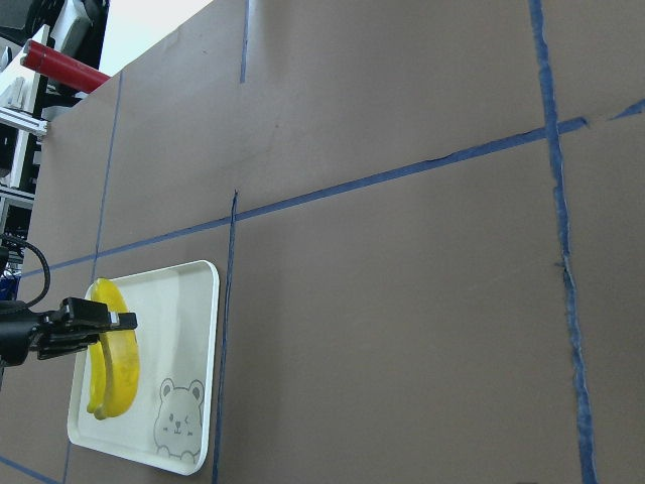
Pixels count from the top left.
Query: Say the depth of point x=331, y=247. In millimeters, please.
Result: It's 502 mm away.
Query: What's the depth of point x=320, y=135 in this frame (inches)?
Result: Roughly 21.6 in from the viewpoint.
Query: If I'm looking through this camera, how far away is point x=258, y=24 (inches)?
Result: Roughly 26.8 in.
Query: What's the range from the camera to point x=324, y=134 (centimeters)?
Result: The camera is 54.5 cm from point x=324, y=134.
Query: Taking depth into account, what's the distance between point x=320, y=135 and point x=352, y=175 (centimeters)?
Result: I'd say 7.8 cm.
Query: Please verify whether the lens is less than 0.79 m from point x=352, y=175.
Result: Yes
